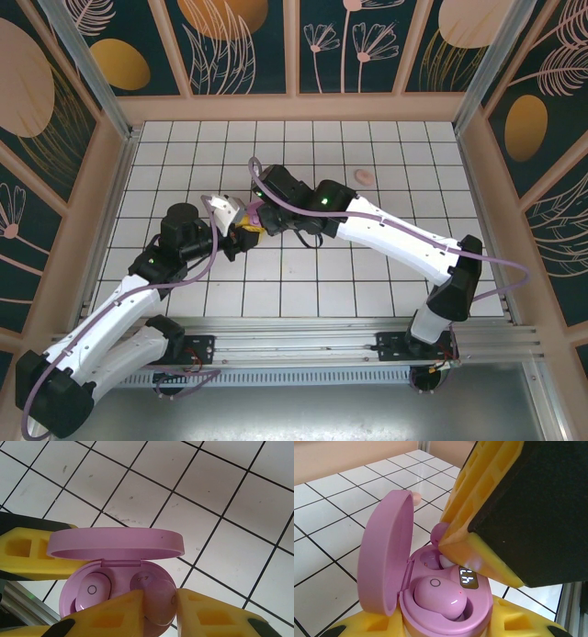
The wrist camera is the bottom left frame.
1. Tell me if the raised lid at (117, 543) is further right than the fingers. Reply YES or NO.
NO
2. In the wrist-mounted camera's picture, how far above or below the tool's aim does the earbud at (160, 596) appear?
up 8 mm
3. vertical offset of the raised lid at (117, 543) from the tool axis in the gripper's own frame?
up 36 mm
